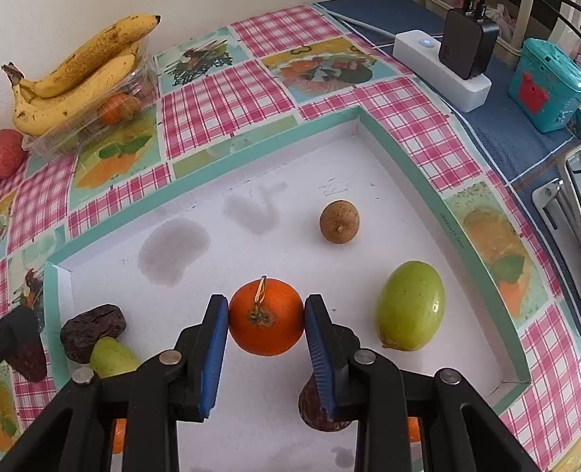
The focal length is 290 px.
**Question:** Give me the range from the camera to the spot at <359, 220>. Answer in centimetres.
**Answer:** Around 19.2 centimetres.

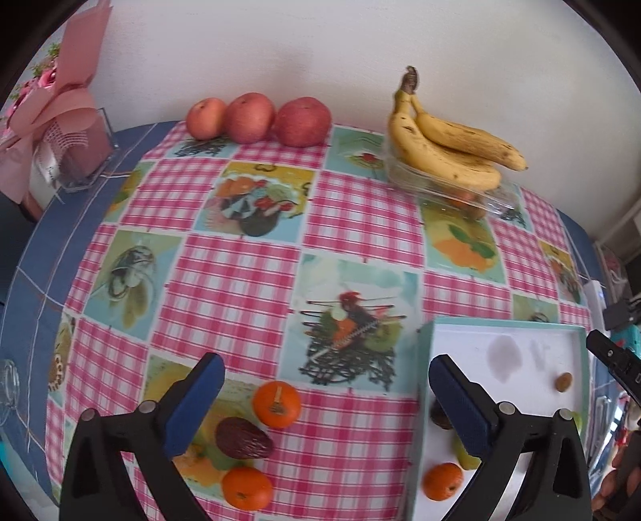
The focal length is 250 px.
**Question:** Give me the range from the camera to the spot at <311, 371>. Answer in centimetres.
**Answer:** Around 18.7 centimetres.

